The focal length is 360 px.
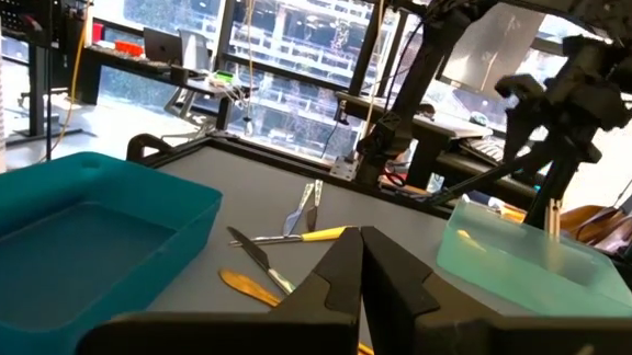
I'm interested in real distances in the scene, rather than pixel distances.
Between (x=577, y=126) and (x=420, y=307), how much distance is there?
55.1 centimetres

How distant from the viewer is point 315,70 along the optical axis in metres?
3.403

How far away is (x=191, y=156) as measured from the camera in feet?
2.358

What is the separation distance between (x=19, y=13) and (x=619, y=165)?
4149mm

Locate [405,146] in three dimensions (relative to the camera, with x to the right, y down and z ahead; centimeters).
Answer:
(18.7, -6.5, 73.9)

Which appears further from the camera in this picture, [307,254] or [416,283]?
[307,254]

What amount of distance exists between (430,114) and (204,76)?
1.634m

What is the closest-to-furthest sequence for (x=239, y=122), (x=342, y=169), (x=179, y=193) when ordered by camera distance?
(x=179, y=193)
(x=342, y=169)
(x=239, y=122)

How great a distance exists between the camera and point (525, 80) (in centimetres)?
45.8

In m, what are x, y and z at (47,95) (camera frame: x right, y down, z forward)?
(-1.805, -0.550, 2.411)

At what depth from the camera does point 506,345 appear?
3.5 centimetres

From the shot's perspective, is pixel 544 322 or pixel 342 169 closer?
pixel 544 322

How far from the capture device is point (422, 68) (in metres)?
0.679

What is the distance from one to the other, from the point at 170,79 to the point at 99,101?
1.985 metres

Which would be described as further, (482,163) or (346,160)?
(482,163)

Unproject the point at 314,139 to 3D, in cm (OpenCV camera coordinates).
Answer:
(-1.5, -37.4, 353.4)

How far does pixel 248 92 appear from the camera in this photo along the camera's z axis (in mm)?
2446

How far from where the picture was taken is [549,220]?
68.5 cm

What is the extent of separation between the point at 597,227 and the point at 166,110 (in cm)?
313.6

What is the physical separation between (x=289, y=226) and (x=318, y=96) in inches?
118.55

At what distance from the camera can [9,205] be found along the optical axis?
362mm

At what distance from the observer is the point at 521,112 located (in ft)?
1.573

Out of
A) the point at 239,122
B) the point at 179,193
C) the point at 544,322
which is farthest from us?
the point at 239,122
